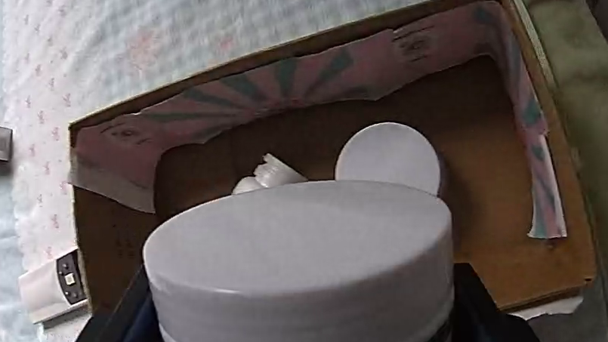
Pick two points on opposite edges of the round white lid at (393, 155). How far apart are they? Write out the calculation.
Actual size ≈ 6.6 cm
Opposite edges: (343, 147), (442, 164)
Size in pixels = √((442 − 343)² + (164 − 147)²) = 100 px
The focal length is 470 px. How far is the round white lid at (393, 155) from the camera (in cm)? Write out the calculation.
Depth = focal length × actual size ÷ size in pixels = 470 × 6.6 ÷ 100 = 31.0 cm
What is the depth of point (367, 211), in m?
0.10
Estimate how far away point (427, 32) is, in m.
0.27
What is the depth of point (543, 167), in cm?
23.8
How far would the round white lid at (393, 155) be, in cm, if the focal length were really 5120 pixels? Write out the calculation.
Depth = focal length × actual size ÷ size in pixels = 5120 × 6.6 ÷ 100 = 337.9 cm
